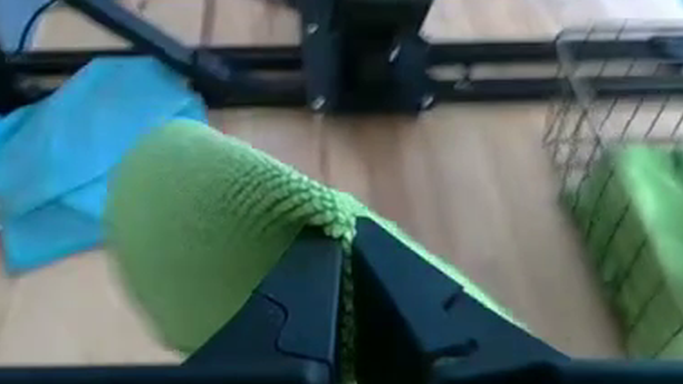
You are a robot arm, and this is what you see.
Between the surface at (538,29) and the surface at (415,330), how far is it, in cm? A rough figure will do. Use a full sentence.

A straight line from the surface at (415,330) to the surface at (538,29) would be 68 centimetres long.

How far does the camera sit from the surface at (337,297), in cm? A rough figure will do. Use a full sentence.

The distance from the camera to the surface at (337,297) is 8 centimetres.

What's the depth of the surface at (294,105) in this frame, in cm? A rough figure will do. Use a full sentence.

Relative to the camera, the surface at (294,105) sits at a depth of 59 centimetres.

Is it the case that the surface at (508,49) lies farther from the camera than the surface at (415,330)?

yep

Can you tell me whether the surface at (649,220) or the surface at (227,9) is closer to the camera? Use a full sentence.

In the comparison between the surface at (649,220) and the surface at (227,9), the closer to the camera is the surface at (649,220).

Give an estimate of the distance between the surface at (227,9) and the surface at (294,105). [cm] A rough figure will do. Use a full sentence.

The 3D distance between the surface at (227,9) and the surface at (294,105) comes to 17 centimetres.

What's the distance to the surface at (538,29) from the camera position, in cm? A rough figure will do. Use a full sentence.

The camera sees the surface at (538,29) at a depth of 68 centimetres.

Could you tell me how far apart the surface at (508,49) and the surface at (337,297) really are, in cm? A rough figure will do. Use a full sentence.

A straight line from the surface at (508,49) to the surface at (337,297) would be 61 centimetres long.

